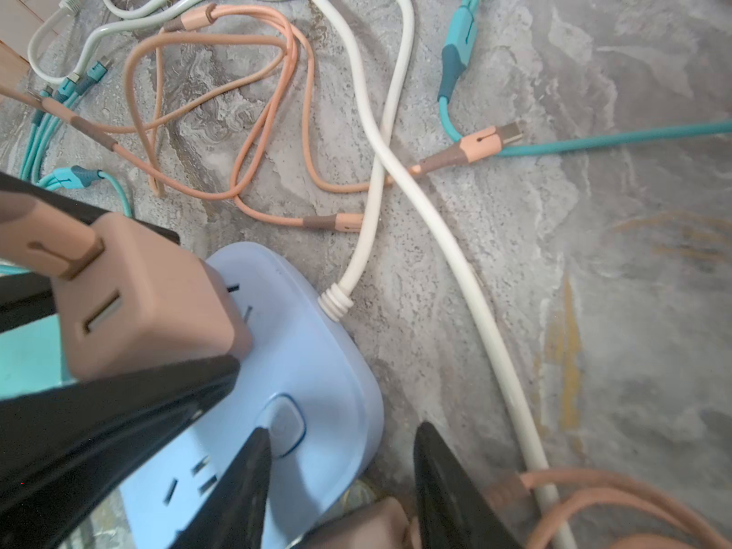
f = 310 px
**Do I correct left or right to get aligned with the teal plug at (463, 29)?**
Right

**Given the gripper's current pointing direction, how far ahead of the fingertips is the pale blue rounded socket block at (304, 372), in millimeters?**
14 millimeters

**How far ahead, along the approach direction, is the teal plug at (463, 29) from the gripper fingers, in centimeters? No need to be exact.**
10 centimeters

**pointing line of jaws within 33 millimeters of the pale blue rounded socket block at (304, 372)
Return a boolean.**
True

